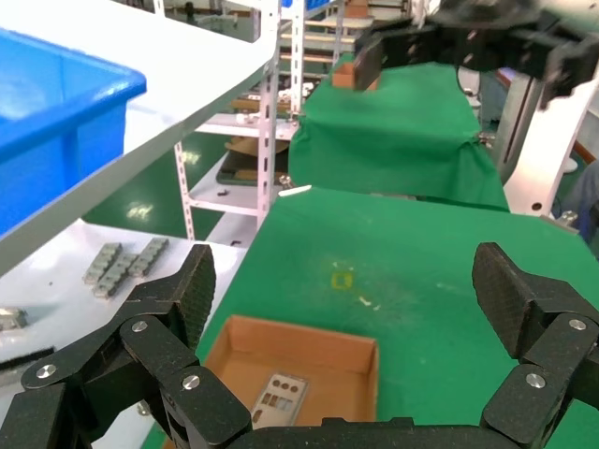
(1) Measured from the camera, is the spot at column 93, row 267 farther than the spot at column 597, row 392?
Solution: Yes
(2) Estimate the distance from the camera to the spot at column 240, row 155. (in metres)
Solution: 2.067 metres
(3) What's the as-the-crow-flies distance from the spot at column 3, row 391 to the spot at column 472, row 367 in metres?
Solution: 0.638 metres
(4) Depth check: is the spot at column 3, row 391 in front of the spot at column 513, row 342 from the camera's point of view?
Solution: No
